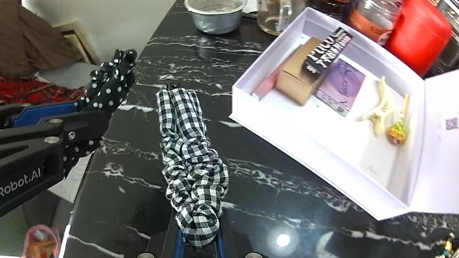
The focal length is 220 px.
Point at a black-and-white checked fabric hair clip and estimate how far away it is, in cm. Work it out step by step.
Location: (195, 172)
Endpoints: (164, 169), (221, 160)
Size in pixels = √((221 − 164)² + (169 − 160)²) = 58 px
Actual size ≈ 3.0 cm
Depth = focal length × actual size ÷ size in pixels = 220 × 3.0 ÷ 58 = 11.4 cm
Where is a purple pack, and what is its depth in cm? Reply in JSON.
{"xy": [342, 84], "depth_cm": 24.3}
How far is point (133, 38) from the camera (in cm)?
66.8
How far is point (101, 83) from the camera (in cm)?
13.6
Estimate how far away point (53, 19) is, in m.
0.60
